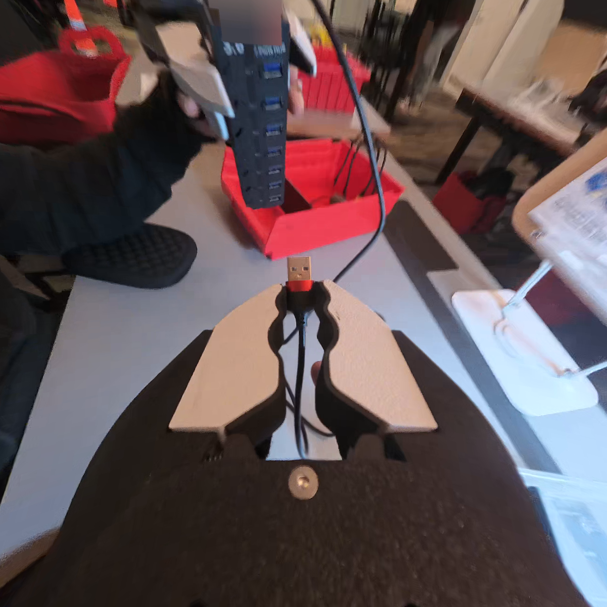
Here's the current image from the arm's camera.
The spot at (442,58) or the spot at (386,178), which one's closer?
The spot at (386,178).
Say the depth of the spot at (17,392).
274 mm.
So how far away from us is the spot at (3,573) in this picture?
208 mm.
